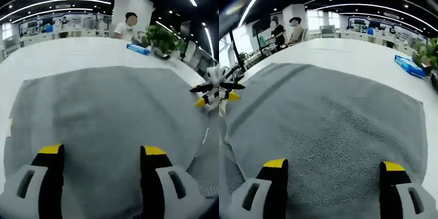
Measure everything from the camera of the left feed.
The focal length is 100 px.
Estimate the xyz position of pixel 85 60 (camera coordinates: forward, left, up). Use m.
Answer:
(0.330, 0.089, 0.190)

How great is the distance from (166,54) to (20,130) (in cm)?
90.9

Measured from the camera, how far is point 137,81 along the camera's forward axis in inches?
10.85

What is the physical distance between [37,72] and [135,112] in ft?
1.039

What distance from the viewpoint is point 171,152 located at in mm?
141

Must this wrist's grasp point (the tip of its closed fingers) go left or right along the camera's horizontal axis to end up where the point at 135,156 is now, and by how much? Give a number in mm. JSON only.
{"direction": "right", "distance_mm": 55}

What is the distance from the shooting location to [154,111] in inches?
8.03

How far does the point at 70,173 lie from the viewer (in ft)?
0.320

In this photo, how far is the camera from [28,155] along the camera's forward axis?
9.4 cm

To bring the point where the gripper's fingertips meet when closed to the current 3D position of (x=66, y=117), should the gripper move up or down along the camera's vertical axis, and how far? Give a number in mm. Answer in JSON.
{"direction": "up", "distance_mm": 32}

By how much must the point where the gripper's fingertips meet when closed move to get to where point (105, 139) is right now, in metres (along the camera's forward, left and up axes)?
(0.016, -0.008, 0.001)

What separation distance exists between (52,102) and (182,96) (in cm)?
41.5

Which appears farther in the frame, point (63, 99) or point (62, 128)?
point (63, 99)

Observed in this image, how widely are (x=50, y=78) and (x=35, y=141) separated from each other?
18.1cm

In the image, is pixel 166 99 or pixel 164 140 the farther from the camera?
pixel 166 99

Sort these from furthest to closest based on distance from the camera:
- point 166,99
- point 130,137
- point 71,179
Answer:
point 166,99, point 130,137, point 71,179

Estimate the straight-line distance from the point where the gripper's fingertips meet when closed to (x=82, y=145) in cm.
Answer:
2.4

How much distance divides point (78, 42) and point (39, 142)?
736 mm

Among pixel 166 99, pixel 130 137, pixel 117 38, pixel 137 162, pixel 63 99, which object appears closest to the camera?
pixel 137 162

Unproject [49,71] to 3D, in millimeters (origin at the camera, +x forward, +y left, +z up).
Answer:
(244, 183, 119)

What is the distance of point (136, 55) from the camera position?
51.5cm

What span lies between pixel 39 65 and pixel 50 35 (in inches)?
93.75

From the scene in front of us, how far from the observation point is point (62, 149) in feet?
0.310

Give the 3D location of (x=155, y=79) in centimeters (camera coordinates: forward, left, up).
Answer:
(31.9, -17.4, 10.8)

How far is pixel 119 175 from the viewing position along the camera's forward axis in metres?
0.108

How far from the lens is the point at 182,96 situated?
29.0cm

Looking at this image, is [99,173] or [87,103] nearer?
[99,173]
